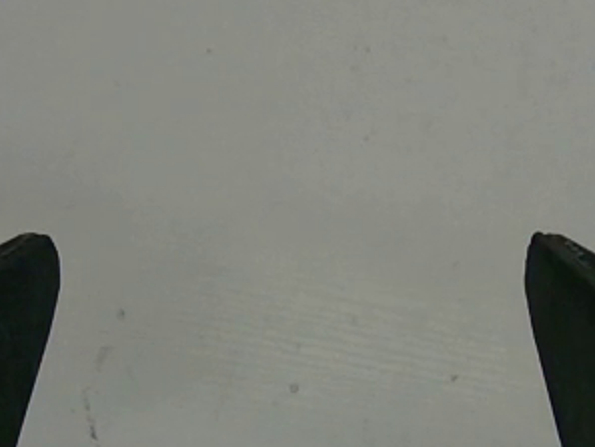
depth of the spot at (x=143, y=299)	39.0 cm
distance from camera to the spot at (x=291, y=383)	39.3 cm
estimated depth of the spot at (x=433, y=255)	43.0 cm
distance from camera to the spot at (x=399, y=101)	45.3 cm
